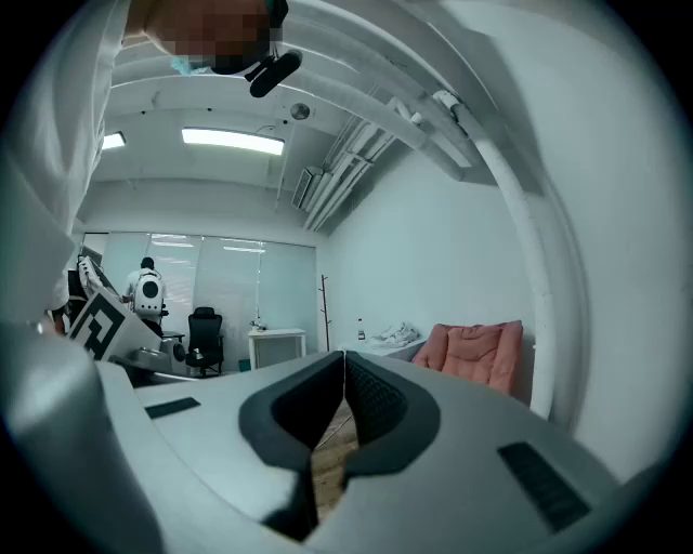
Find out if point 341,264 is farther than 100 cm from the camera Yes
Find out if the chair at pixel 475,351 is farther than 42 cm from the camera Yes
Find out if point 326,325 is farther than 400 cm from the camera No
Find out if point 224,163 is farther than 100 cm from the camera Yes
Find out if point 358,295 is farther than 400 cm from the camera No
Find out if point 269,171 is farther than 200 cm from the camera Yes
